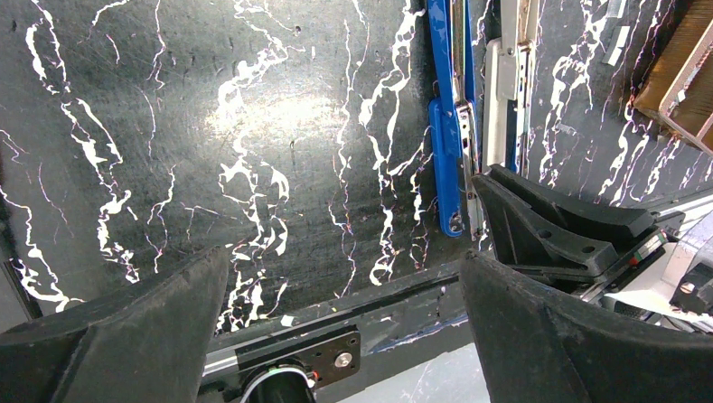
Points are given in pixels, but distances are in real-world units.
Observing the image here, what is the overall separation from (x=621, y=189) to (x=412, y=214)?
351 mm

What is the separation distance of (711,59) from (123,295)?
63.7 cm

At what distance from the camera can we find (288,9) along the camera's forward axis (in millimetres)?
256

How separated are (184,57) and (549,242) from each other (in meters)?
0.268

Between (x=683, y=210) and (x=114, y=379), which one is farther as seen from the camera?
(x=683, y=210)

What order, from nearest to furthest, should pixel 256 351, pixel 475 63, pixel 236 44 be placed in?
pixel 236 44
pixel 475 63
pixel 256 351

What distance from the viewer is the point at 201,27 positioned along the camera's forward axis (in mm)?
238

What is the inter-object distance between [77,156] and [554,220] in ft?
1.088

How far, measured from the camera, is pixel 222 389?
1.222ft

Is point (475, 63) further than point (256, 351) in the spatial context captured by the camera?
No

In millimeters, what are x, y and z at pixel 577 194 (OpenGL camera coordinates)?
(283, 8, -501)

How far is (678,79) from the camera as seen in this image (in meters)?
0.411

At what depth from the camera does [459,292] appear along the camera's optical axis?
48.5 centimetres

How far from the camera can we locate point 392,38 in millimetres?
298

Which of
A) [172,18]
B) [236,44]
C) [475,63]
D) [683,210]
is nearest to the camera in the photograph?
[172,18]

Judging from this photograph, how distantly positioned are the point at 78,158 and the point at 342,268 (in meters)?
0.230

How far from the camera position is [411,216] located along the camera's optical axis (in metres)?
0.387

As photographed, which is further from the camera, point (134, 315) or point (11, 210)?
point (11, 210)

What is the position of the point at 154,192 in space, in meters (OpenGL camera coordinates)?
(-0.140, 0.006, -0.267)

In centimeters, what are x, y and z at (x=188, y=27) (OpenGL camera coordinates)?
(-10.2, 10.5, -23.5)

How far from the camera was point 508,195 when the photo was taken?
29.7 centimetres

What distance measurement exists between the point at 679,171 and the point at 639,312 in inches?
19.23

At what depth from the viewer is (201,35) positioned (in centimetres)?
24.0
